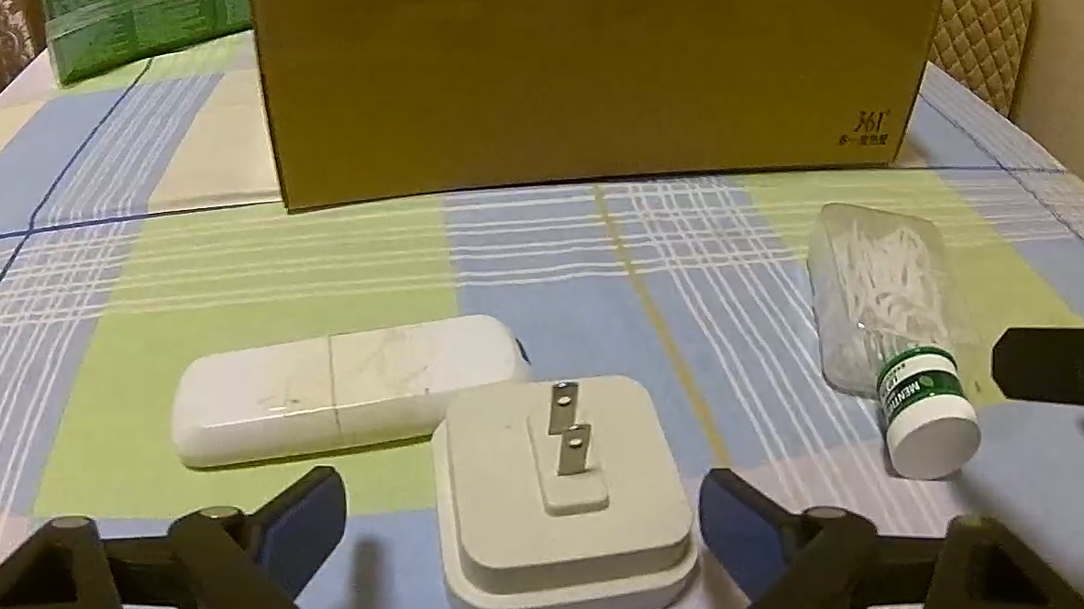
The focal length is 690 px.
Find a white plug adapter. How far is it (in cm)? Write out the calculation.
Location: (565, 512)
Opposite edges: (438, 516), (684, 488)
Size in pixels = sqrt((684 - 438)^2 + (516 - 488)^2) = 248 px
True size ≈ 6.0 cm
Distance from the camera = focal length * true size / size in pixels = 690 * 6.0 / 248 = 16.7 cm
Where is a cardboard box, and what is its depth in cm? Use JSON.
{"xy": [458, 23], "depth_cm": 25.3}
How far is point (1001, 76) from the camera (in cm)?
76.5
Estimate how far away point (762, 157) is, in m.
0.332
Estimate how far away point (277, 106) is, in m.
0.260
